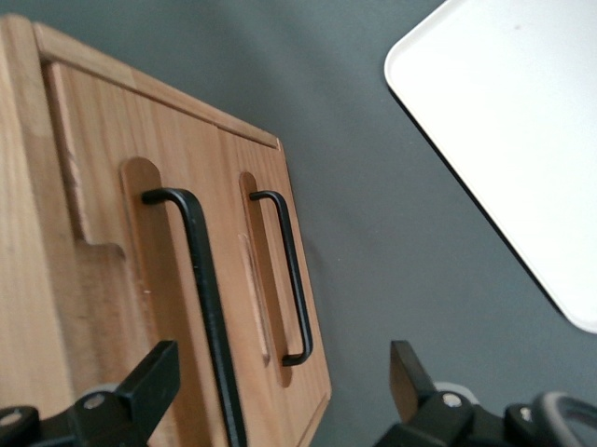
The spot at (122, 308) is 307 mm above the tabletop.
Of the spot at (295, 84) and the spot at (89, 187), the spot at (89, 187) is higher.
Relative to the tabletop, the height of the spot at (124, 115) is 277 mm.
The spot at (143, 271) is 293 mm above the tabletop.
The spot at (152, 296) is 291 mm above the tabletop.
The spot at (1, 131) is 338 mm above the tabletop.
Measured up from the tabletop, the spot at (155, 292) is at 288 mm.
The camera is 440 mm above the tabletop.
